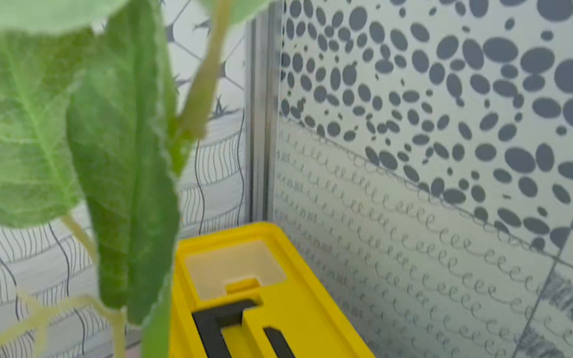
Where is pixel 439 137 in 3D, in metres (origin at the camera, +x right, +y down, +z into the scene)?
(0.121, -0.032, 0.456)

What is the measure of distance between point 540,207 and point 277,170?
31.6 centimetres

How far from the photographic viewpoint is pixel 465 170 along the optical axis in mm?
446

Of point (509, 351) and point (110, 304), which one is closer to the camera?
point (110, 304)

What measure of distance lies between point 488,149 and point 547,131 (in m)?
0.04

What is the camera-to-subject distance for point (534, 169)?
40.5 centimetres

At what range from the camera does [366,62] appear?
1.619 feet

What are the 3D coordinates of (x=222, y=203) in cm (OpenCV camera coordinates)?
(-9.5, 3.4, 66.4)

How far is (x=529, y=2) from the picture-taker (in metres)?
0.38

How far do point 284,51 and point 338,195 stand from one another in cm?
17.2

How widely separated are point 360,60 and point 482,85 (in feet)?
0.39

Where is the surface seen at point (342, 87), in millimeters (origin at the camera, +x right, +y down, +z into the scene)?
(50, -89, 528)

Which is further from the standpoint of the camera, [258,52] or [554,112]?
[258,52]

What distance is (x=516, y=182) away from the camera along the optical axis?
41.8 cm

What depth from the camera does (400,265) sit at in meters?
0.54

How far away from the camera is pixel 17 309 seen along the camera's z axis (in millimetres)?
494

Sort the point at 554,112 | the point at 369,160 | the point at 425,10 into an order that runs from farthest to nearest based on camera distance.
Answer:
the point at 369,160
the point at 425,10
the point at 554,112

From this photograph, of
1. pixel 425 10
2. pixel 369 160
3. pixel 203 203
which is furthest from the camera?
pixel 203 203

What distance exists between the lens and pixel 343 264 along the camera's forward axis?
1.997 feet

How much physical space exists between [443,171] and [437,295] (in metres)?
0.12

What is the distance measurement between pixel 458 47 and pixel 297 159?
0.792 ft

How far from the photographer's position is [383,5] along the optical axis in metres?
0.46

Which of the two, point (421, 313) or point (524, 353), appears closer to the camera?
point (524, 353)
